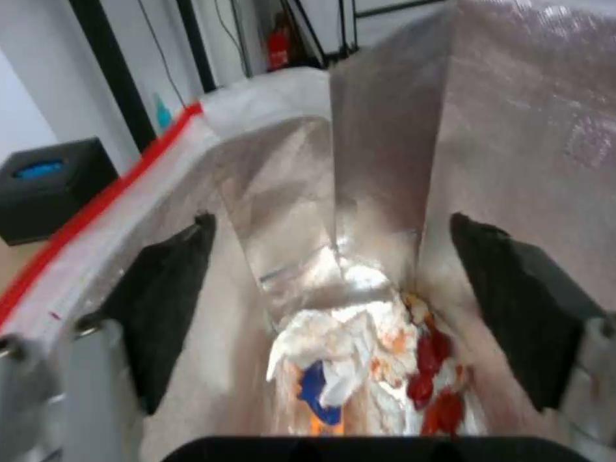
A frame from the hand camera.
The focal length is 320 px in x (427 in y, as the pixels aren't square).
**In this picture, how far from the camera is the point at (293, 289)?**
Looks like 363 millimetres.

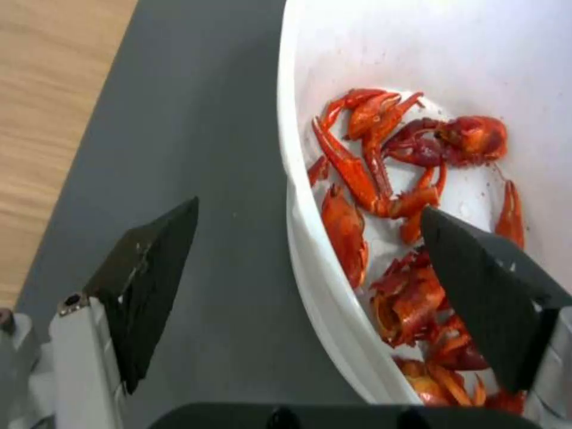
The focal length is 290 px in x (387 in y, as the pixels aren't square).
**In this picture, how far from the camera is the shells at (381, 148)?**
Looks like 205 millimetres.

